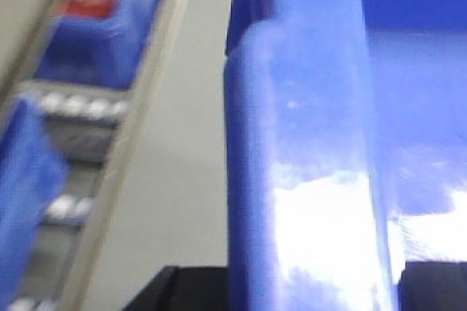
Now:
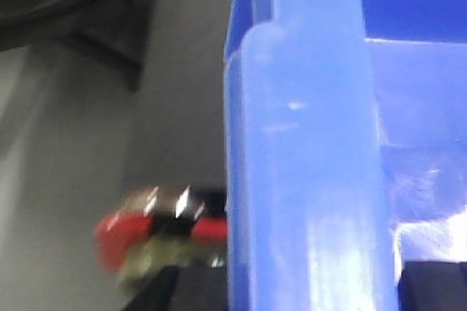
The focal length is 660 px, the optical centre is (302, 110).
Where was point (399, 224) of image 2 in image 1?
[401, 217]
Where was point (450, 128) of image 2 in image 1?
[451, 123]
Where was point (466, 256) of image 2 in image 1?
out of view
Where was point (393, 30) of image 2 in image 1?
[394, 25]
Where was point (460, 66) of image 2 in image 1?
[462, 61]
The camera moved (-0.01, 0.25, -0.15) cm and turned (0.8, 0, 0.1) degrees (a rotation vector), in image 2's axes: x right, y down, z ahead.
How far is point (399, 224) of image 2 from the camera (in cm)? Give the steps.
Same point in image 1: (401, 217)
Lens distortion: small
With the camera's turn undone = (401, 217) rotated by (-0.8, 0, -0.1) degrees = (401, 226)
Disparity in x = 401 - 399 = 2 px, too small to triangulate
Depth ~ 29.5 cm
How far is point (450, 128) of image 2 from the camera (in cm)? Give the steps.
Same point in image 1: (451, 123)
Lens distortion: small
With the camera's turn undone = (451, 123) rotated by (-0.8, 0, -0.1) degrees = (451, 132)
Disparity in y = 132 - 128 = 4 px, too small to triangulate
Depth ~ 31.6 cm
